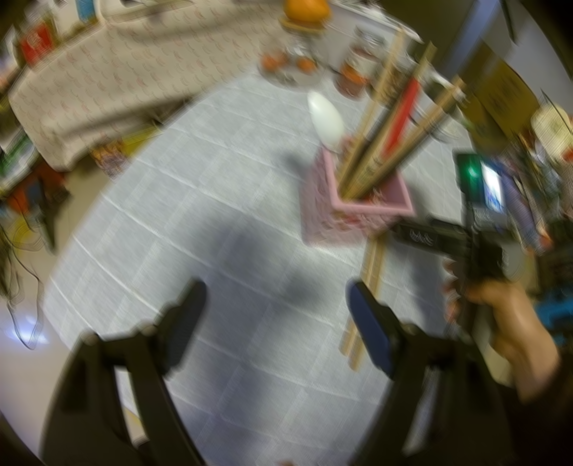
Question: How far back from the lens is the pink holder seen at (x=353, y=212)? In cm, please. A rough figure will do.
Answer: 16

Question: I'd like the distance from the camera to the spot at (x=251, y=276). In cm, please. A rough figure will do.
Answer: 22

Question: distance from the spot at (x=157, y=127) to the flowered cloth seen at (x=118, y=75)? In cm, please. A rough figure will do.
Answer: 22

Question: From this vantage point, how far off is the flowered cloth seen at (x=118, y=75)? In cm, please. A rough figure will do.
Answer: 31

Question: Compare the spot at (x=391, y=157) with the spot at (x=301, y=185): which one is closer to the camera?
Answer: spot at (x=391, y=157)

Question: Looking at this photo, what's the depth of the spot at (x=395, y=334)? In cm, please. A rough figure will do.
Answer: 7

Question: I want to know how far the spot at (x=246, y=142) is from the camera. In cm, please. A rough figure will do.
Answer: 28

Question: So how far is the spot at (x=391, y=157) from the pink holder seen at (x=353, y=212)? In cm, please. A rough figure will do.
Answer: 7

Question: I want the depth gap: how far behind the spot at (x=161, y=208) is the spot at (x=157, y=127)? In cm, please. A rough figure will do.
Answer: 29

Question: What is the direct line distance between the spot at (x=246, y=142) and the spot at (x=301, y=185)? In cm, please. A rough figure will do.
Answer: 10

